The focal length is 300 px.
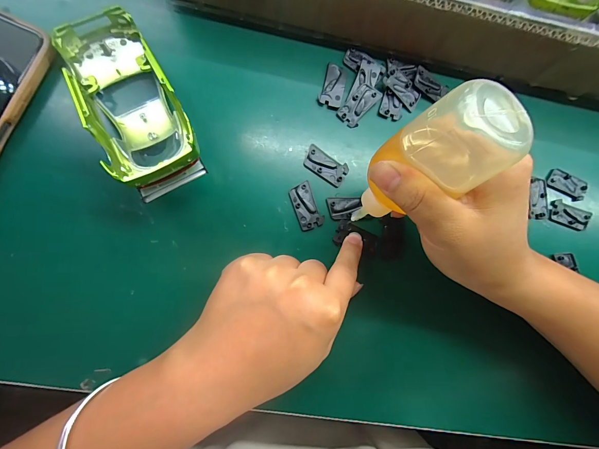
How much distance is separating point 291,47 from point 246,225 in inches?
5.63

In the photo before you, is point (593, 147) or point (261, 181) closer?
point (261, 181)

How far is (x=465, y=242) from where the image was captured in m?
0.149

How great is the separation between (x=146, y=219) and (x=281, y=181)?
9.8cm

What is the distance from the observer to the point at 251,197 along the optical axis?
0.721ft

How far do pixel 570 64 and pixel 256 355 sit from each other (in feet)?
0.966

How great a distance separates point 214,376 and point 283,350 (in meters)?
0.038

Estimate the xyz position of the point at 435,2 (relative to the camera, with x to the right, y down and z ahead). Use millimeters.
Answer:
(90, -146, 198)

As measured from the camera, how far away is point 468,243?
0.488 feet

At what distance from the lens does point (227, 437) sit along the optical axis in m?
0.350

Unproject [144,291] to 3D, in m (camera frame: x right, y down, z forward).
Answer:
(-0.104, 0.045, 0.204)

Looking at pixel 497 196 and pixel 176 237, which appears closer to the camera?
pixel 497 196

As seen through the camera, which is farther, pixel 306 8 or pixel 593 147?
pixel 593 147

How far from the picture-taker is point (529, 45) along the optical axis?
0.700ft

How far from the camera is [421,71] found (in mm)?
238

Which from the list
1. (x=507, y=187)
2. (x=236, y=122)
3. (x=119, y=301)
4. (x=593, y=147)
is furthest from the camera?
(x=593, y=147)

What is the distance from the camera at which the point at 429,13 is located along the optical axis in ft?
0.665

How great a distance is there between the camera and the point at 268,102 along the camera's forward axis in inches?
9.03

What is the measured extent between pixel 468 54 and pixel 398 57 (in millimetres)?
50

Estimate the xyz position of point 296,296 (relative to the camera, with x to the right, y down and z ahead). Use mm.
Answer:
(-2, 38, 159)

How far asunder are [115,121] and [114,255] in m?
0.092

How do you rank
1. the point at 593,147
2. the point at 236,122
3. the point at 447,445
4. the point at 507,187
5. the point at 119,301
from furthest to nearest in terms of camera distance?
the point at 447,445
the point at 593,147
the point at 236,122
the point at 119,301
the point at 507,187

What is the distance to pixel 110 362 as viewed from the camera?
7.76 inches
